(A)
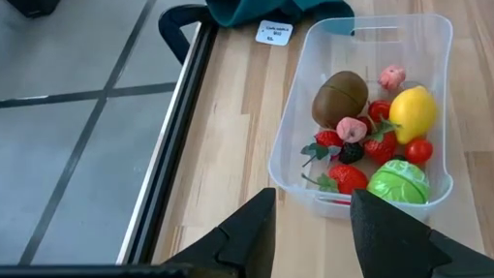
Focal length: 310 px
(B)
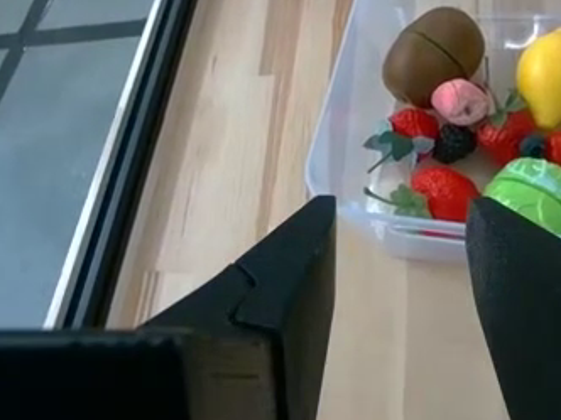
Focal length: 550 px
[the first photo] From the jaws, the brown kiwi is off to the right as seen in the photo.
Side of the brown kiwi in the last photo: right.
